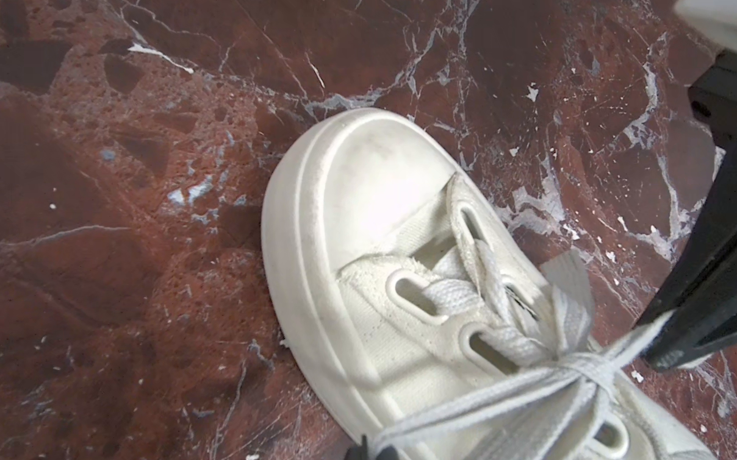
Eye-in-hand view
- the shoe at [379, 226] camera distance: 14.6 centimeters
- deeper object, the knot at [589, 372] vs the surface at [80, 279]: the surface at [80, 279]
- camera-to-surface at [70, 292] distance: 15.1 centimeters
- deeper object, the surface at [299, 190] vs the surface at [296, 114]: the surface at [296, 114]
